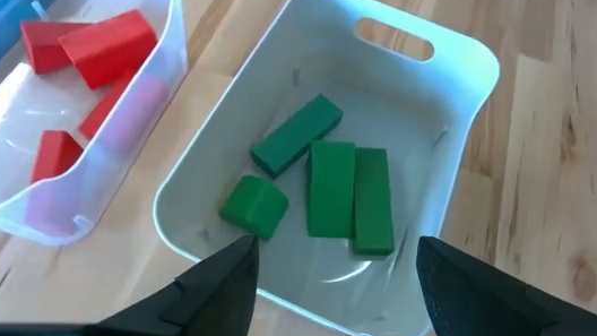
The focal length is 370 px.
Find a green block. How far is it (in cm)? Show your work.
Pixel: (312, 121)
Edge pixels: (285, 121), (308, 149)
Span in the image = √((308 - 285)² + (149 - 121)²) = 36 px
Real span ≈ 2.7 cm
Distance from the camera = focal length × real span / span in the image = 370 × 2.7 / 36 = 27.8 cm
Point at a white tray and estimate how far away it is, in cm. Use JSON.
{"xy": [411, 101], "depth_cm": 29.0}
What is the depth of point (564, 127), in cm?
31.4
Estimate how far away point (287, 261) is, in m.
0.243
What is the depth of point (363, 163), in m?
0.262
